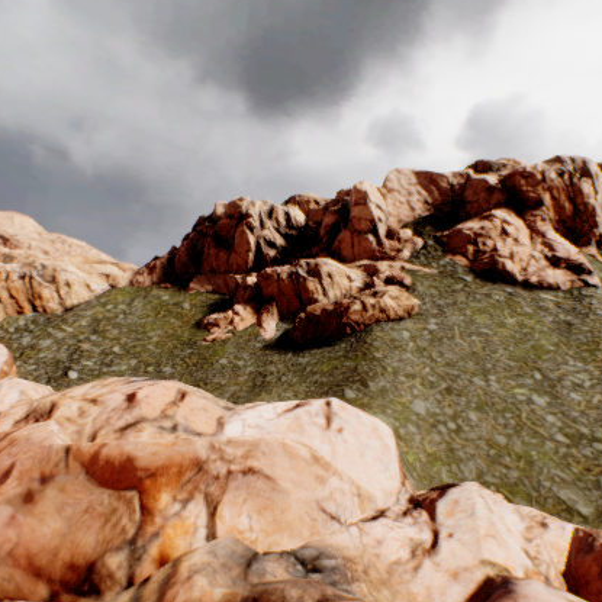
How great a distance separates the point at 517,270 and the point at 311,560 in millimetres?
47309

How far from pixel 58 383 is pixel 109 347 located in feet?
22.2

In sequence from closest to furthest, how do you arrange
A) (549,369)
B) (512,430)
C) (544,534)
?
1. (544,534)
2. (512,430)
3. (549,369)

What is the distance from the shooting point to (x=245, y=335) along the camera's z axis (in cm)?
4446

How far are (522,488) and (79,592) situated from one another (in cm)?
2542

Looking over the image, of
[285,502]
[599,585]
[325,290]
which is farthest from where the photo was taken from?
[325,290]

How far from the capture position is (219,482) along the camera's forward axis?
27.3 ft

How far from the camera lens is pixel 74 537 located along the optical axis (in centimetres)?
721

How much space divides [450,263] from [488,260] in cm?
370

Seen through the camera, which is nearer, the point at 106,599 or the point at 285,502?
the point at 106,599

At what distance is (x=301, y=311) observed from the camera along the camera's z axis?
47.4m

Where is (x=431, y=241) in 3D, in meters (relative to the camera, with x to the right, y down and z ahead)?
(14.83, -6.39, 55.86)

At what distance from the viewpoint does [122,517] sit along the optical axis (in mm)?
7330

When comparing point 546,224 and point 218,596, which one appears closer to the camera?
point 218,596

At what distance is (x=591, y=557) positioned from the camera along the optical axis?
1215cm

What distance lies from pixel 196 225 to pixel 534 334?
44.4 metres

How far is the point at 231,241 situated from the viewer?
194 ft

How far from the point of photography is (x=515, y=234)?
175ft

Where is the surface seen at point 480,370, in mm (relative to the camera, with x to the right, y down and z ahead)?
(13446, 5462, 35438)

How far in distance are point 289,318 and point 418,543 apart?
38.1m

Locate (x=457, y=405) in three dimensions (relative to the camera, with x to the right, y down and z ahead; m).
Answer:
(10.56, 7.25, 31.51)

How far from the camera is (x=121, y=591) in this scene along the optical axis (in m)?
6.74

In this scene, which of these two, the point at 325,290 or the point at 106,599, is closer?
the point at 106,599
